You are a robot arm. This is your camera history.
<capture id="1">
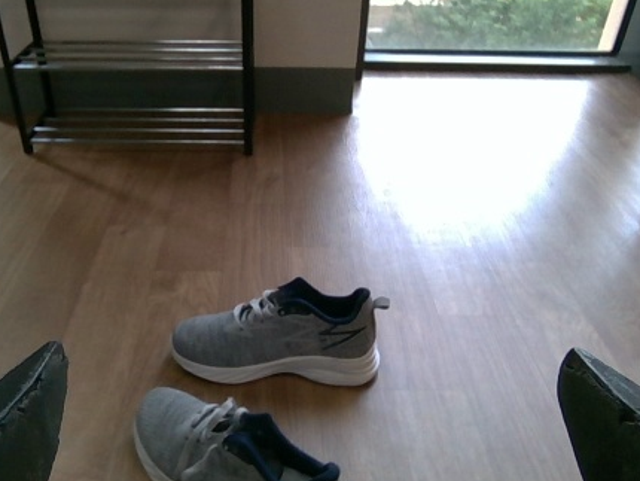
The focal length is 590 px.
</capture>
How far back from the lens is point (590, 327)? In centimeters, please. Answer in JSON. {"result_cm": 90.3}
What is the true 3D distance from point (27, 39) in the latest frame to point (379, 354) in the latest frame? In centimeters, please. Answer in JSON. {"result_cm": 112.3}
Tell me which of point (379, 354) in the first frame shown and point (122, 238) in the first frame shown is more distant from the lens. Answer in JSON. {"result": "point (122, 238) in the first frame shown"}
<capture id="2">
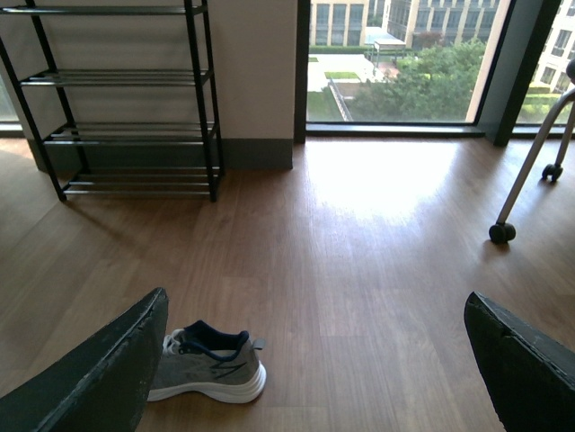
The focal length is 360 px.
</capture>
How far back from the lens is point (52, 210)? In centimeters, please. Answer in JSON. {"result_cm": 113.3}
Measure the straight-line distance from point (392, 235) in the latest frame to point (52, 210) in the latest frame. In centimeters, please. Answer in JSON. {"result_cm": 105.7}
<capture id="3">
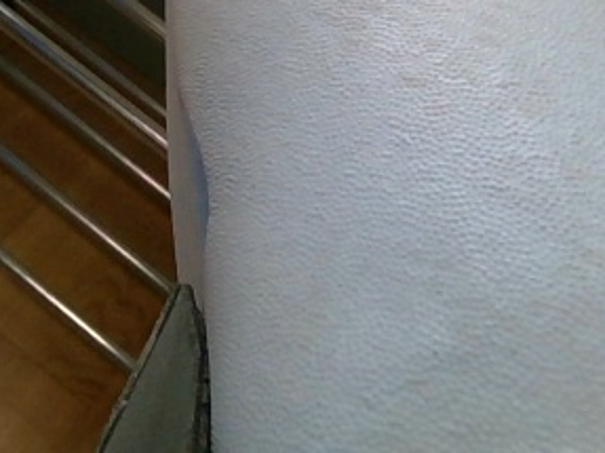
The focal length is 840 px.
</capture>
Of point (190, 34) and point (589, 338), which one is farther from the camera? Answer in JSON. {"result": "point (190, 34)"}
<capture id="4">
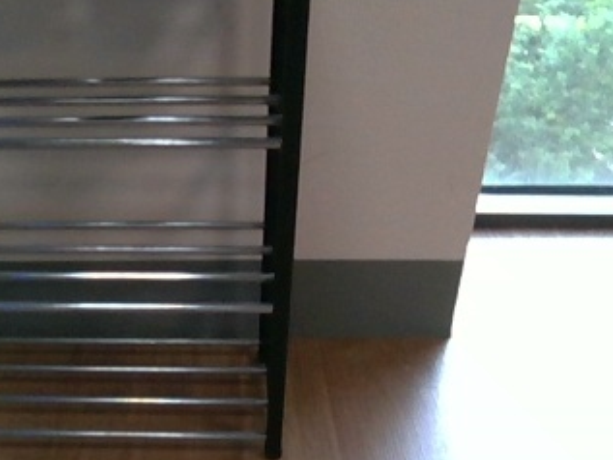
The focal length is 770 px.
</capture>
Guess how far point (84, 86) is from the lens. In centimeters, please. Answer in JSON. {"result_cm": 83.1}
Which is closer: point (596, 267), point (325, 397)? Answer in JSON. {"result": "point (325, 397)"}
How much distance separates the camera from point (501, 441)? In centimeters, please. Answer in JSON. {"result_cm": 86.4}
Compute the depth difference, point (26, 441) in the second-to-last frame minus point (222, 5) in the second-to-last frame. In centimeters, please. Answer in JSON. {"result_cm": 45.1}
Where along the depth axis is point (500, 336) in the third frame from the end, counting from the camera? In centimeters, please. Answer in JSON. {"result_cm": 8.3}
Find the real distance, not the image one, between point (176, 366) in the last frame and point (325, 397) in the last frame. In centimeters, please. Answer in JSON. {"result_cm": 18.5}
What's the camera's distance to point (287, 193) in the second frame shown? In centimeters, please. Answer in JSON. {"result_cm": 124.0}
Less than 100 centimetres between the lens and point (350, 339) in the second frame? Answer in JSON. {"result": true}
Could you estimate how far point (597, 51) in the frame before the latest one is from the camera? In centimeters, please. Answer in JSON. {"result_cm": 8.3}
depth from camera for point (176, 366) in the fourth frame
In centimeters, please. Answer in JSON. {"result_cm": 92.7}
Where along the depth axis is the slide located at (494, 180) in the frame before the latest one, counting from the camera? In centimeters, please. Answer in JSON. {"result_cm": 7.3}
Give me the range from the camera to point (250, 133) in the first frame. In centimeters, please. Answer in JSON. {"result_cm": 135.3}
